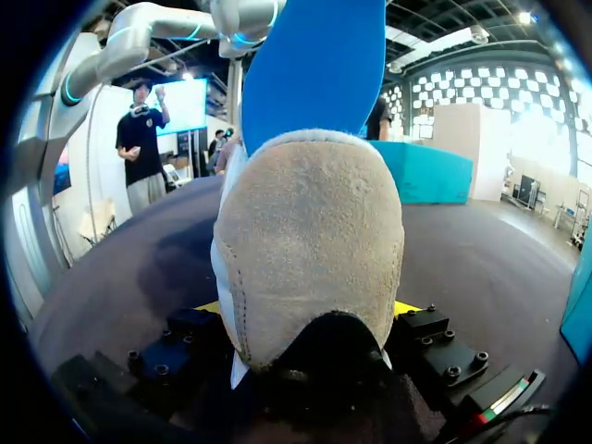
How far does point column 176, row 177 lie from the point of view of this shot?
Close to 296.3 cm.

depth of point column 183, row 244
It's roughly 22.8 cm from the lens.

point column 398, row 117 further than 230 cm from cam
yes

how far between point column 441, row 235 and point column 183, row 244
The distance is about 38.6 cm.

